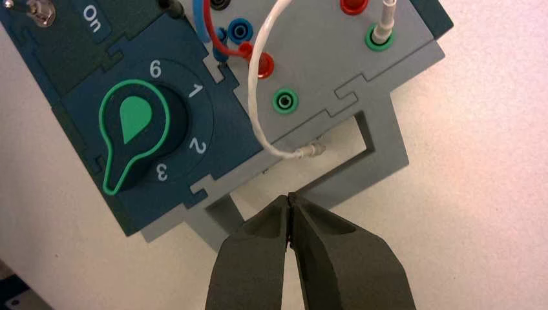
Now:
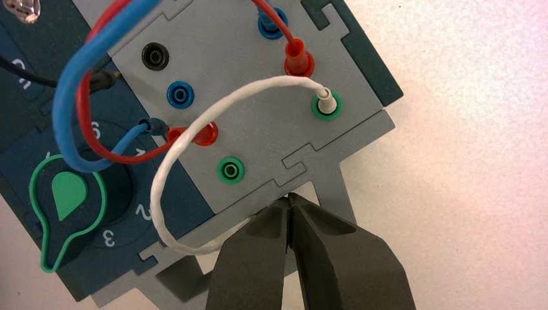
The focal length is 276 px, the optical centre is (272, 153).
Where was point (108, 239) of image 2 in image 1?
[161, 173]
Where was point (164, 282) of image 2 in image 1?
[212, 215]
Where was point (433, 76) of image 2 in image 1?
[469, 37]
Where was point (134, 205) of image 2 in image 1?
[188, 139]
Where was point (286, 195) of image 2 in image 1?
on the gripper
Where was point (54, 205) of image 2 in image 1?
[120, 128]
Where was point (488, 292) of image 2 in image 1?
[528, 255]
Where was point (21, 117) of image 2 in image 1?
[88, 58]
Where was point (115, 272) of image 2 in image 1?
[165, 206]
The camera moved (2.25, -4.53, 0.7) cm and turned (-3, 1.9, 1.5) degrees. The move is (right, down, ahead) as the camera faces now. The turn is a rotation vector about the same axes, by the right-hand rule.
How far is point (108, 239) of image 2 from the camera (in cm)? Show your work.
In image 1: (161, 173)
Lens distortion: small
Without the rotation = (161, 173) rotated by (3, -1.9, -1.5) degrees = (151, 162)
Disparity in y = 162 - 239 = -77 px
Pixels from centre = 162 - 153 = 9 px
Depth = (focal length × move down - pixels from centre × move ahead) / disparity = (276 × (-4.53) - 9 × 0.7) / (-77) = (-1250.28 - 6.3) / (-77) = -1256.58 / (-77) = 16.3 cm
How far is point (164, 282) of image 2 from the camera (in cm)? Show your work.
In image 1: (212, 215)
Lens distortion: small
Without the rotation = (212, 215) rotated by (3, -1.9, -1.5) degrees = (204, 202)
Disparity in y = 202 - 282 = -80 px
Pixels from centre = 202 - 153 = 49 px
Depth = (focal length × move down - pixels from centre × move ahead) / disparity = (276 × (-4.53) - 49 × 0.7) / (-80) = (-1250.28 - 34.3) / (-80) = -1284.58 / (-80) = 16.1 cm
